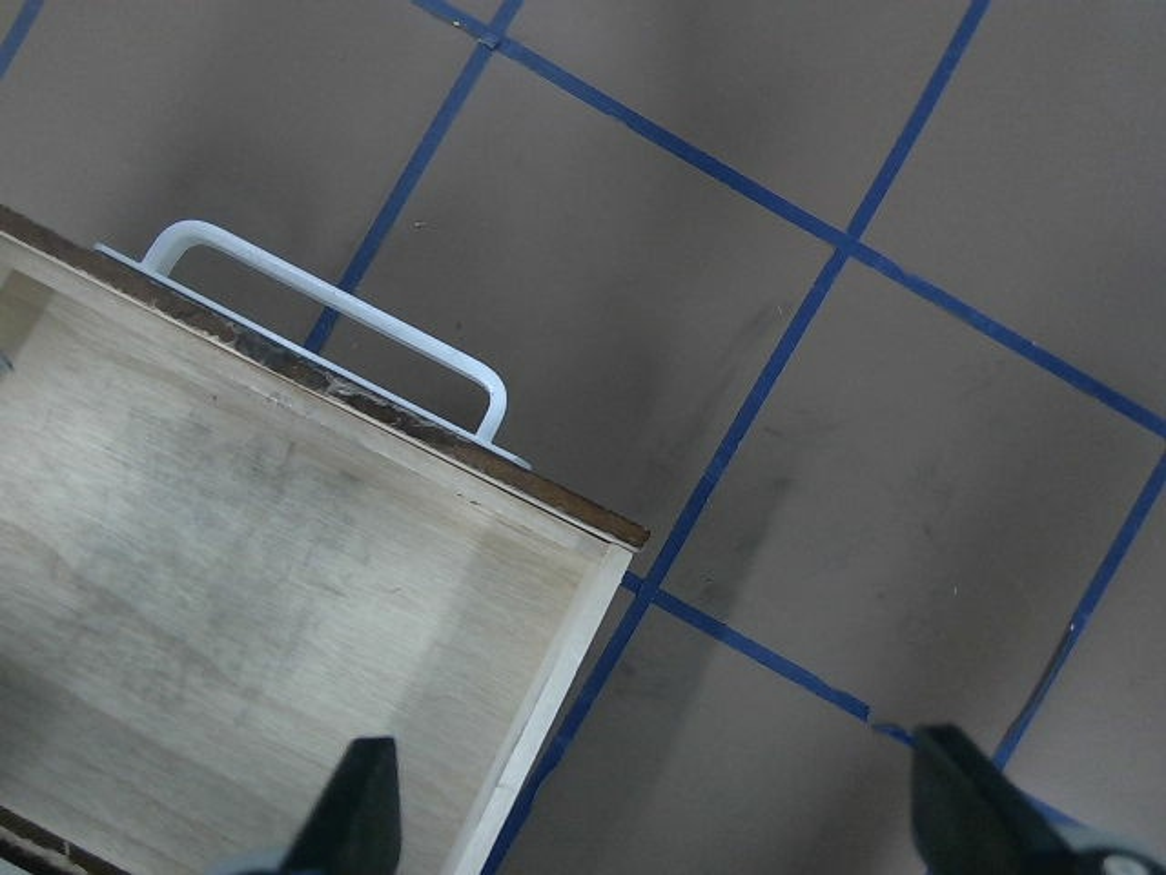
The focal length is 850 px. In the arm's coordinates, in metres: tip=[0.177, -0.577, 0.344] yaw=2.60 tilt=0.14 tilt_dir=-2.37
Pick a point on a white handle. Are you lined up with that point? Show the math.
White handle: pixel (184, 236)
Going straight down, the gripper lands at: (605, 596)
Offset right in the image ≈ -0.174 m
Offset up in the image ≈ 0.156 m
Image right, in the arm's axes = (cos(yaw), sin(yaw)) = (cos(2.60), sin(2.60)) = (-0.857, 0.516)
Image up, in the arm's axes = (-sin(yaw), cos(yaw)) = (-0.516, -0.857)
Move = offset right × image right + offset up × image up = -0.174 × (-0.857, 0.516) + 0.156 × (-0.516, -0.857) = (0.069, -0.223) m
New position = tip + move = (0.177, -0.577) + (0.069, -0.223) = (0.246, -0.800) m
Distance to move = √(0.069² + (-0.223)²) = 0.233 m
Lined up (within 0.02 m)? 0.233 ≥ 0.02, so no
